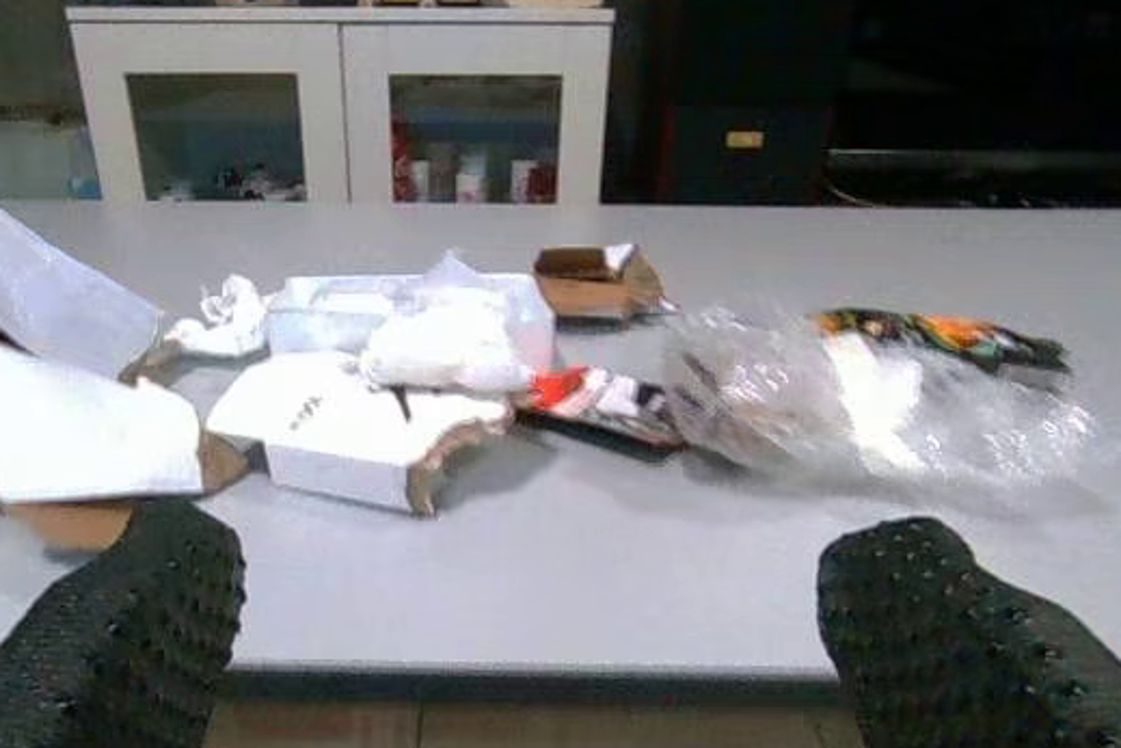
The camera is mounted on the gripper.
Distance of the plastic bag at pixel column 789, row 401 from the lens? Round it. -> ~35 cm
Estimate the actual length of the plastic bag at pixel column 789, row 401. Round it. -> ~17 cm
How far does the trash at pixel column 338, row 433 lie from the point of view of this shot? Round it. -> ~35 cm
